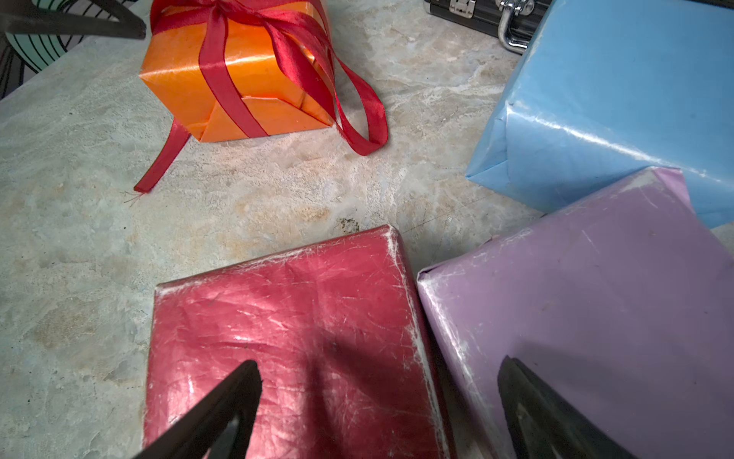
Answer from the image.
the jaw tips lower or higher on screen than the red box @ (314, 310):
lower
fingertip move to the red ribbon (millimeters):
left by 62, up by 126, forward by 168
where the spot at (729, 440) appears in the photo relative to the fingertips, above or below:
below
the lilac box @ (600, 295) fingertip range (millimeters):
105
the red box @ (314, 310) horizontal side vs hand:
left
